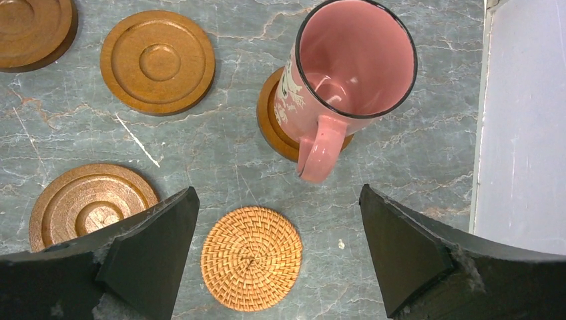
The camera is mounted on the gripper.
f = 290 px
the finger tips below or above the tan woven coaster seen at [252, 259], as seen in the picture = above
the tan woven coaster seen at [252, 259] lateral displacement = 1 inch left
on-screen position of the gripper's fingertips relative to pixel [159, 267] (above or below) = above
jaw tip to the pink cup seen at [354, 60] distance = 7 inches
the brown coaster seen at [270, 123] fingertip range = 6 inches
